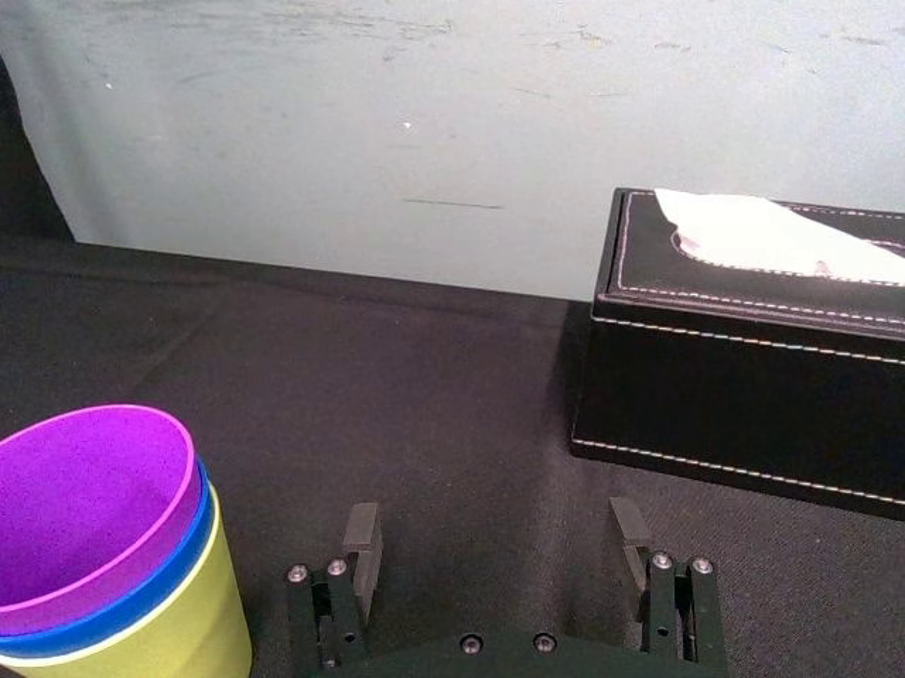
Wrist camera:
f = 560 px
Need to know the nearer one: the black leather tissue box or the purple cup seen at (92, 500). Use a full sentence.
Of the black leather tissue box and the purple cup seen at (92, 500), the one in front from the camera's view is the purple cup.
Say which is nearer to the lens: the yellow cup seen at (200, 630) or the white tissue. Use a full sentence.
Looking at the yellow cup seen at (200, 630) and the white tissue, the camera sits closer to the yellow cup.
